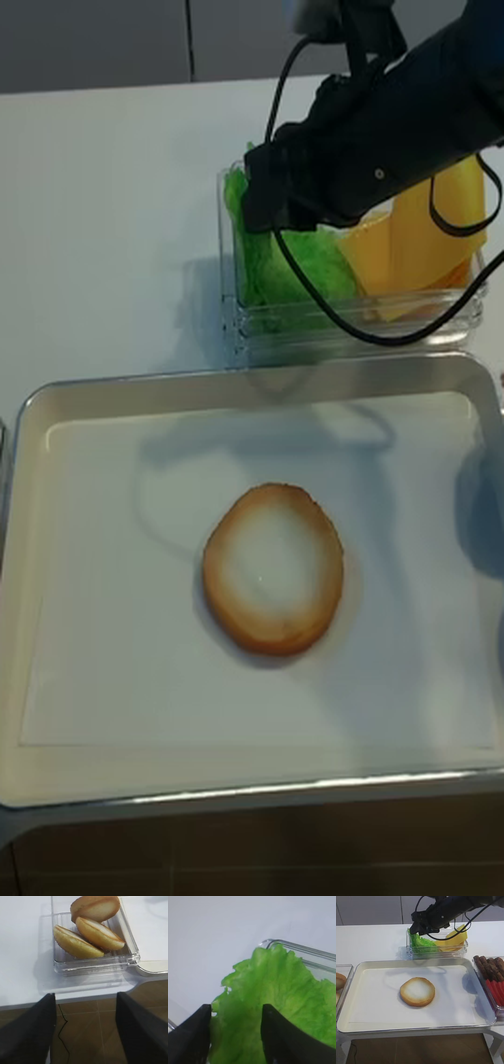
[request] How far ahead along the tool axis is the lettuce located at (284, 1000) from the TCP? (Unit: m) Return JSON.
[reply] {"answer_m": 0.030}
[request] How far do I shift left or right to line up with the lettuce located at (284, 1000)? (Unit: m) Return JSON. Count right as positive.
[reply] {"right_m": 0.040}
